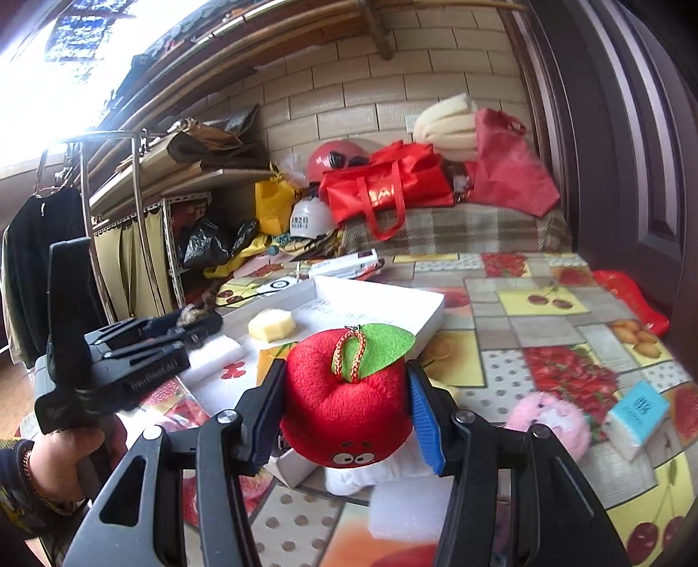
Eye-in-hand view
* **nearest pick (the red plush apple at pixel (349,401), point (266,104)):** The red plush apple at pixel (349,401).
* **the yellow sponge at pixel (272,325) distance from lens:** 34.9 cm.
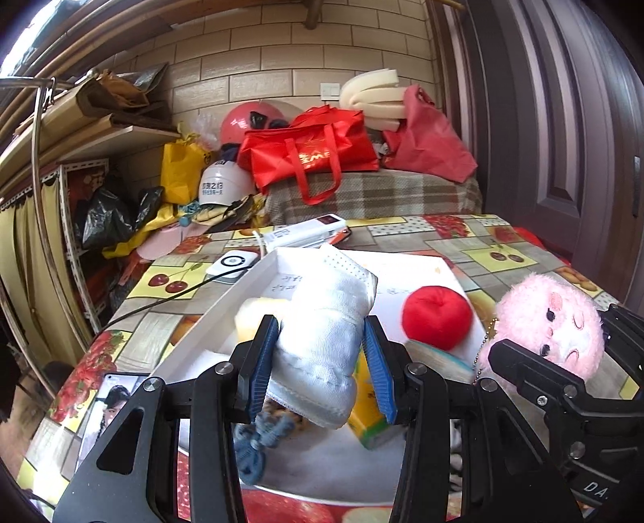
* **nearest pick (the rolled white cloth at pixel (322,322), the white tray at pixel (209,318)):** The rolled white cloth.
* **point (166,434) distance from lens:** 5.1 cm.
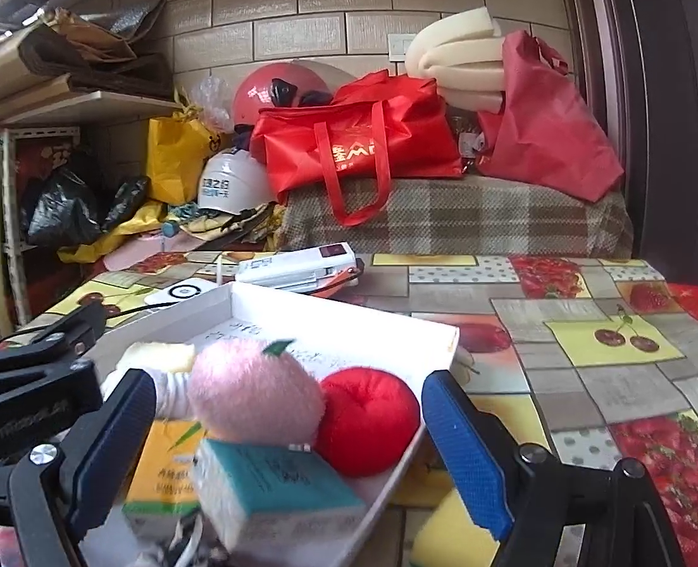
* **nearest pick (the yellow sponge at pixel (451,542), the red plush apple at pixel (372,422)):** The yellow sponge.
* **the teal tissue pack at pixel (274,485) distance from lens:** 14.3 cm.
